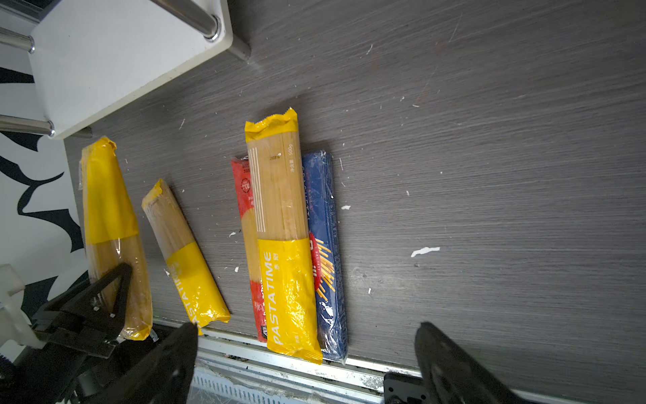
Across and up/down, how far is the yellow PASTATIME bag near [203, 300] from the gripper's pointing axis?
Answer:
It's 21cm left and 25cm down.
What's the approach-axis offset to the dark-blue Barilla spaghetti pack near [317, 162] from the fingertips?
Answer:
23cm along the approach axis.
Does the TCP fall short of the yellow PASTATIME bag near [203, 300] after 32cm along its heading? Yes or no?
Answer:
no
